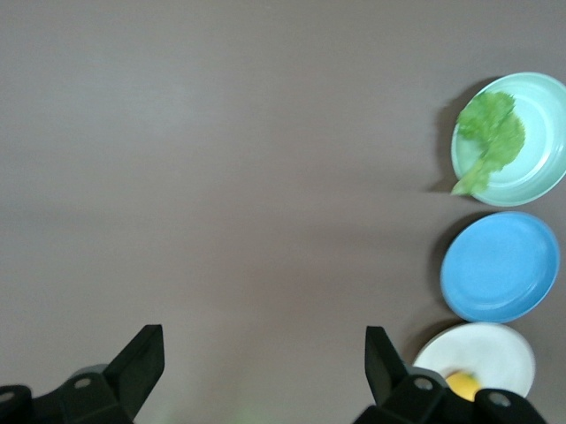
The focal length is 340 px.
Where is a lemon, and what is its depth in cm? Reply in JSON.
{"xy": [462, 383], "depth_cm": 61.7}
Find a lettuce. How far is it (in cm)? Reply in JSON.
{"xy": [488, 123], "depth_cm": 50.3}
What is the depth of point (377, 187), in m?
0.55
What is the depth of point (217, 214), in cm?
55.6
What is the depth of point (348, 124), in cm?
52.8
